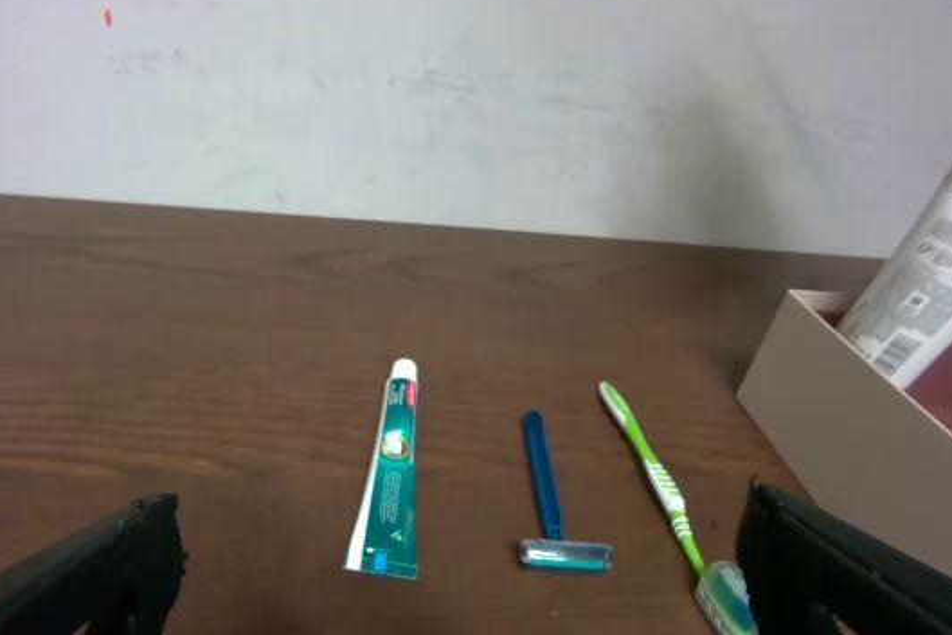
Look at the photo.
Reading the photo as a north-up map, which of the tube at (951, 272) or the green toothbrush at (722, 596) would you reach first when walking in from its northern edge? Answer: the tube
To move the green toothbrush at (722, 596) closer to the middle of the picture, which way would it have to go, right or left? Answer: left
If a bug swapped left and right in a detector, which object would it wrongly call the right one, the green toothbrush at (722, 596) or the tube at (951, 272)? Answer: the green toothbrush
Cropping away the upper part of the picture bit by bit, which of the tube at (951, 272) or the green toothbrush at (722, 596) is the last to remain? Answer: the green toothbrush
